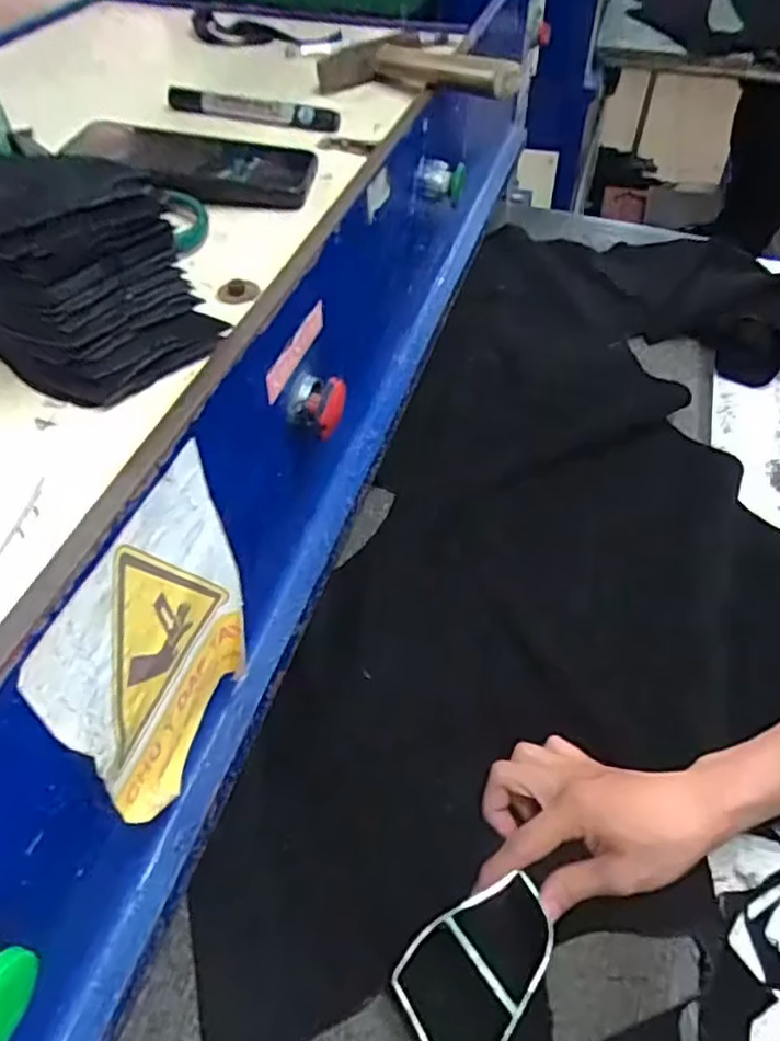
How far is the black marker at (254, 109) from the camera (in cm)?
54.5
